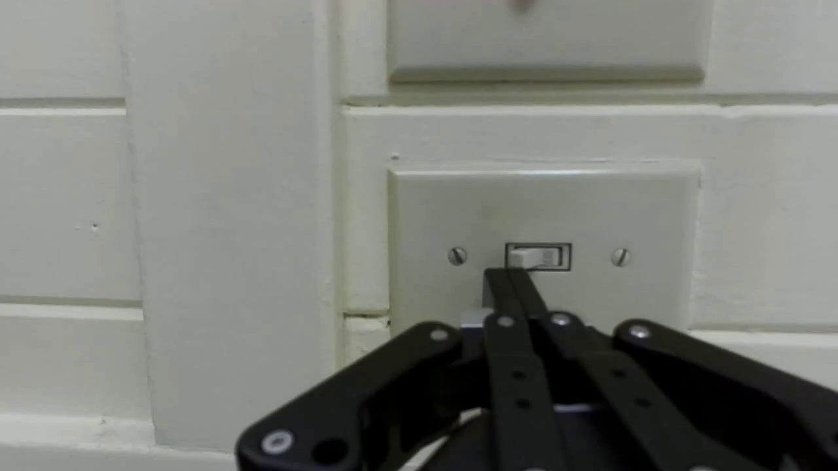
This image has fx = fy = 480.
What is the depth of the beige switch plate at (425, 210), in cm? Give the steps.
True span ≈ 11.0 cm
Opposite edges: (390, 249), (693, 245)
Span in pixels = √((693 - 390)² + (249 - 245)²) = 303 px
Distance from the camera = focal length · true span / span in pixels = 480 · 11.0 / 303 = 17.4 cm
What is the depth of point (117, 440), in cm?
20.2
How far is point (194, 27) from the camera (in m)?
0.17
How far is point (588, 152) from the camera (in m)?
0.17
